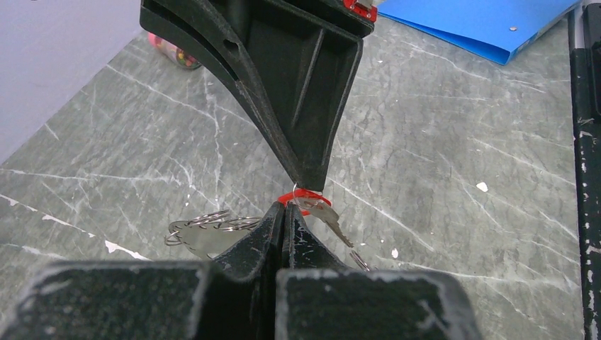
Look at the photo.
From the viewpoint, pixel (226, 102) is farther than pixel (454, 227) by approximately 16.3 cm.
Pixel (30, 248) lies at roughly 35.5 cm from the camera.
When pixel (441, 116) and pixel (169, 127) are compared by camera distance, the farther is pixel (169, 127).
From the viewpoint of this photo, pixel (121, 48) is 58.9 cm away.
Along the camera's viewing axis, pixel (407, 241) is 27.2 cm out.
